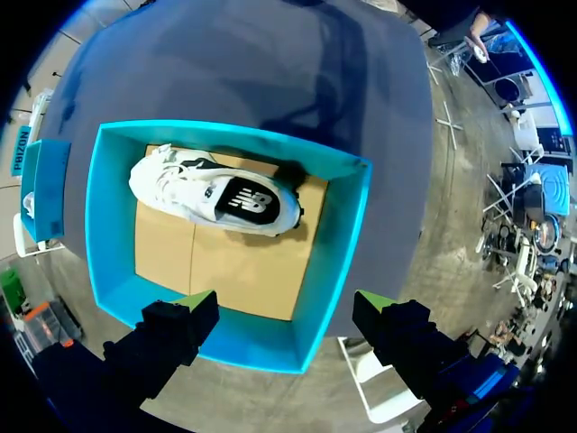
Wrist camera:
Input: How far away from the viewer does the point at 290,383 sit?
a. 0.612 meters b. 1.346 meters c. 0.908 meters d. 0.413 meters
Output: b
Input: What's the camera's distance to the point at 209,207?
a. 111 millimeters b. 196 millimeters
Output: b
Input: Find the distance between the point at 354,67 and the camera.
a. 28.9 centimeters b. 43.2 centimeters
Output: a
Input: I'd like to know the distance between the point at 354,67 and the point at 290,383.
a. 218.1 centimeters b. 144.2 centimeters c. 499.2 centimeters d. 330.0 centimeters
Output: a
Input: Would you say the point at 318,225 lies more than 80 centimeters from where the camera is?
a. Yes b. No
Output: b
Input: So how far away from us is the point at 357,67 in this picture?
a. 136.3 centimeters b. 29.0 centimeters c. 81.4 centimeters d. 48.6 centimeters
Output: b
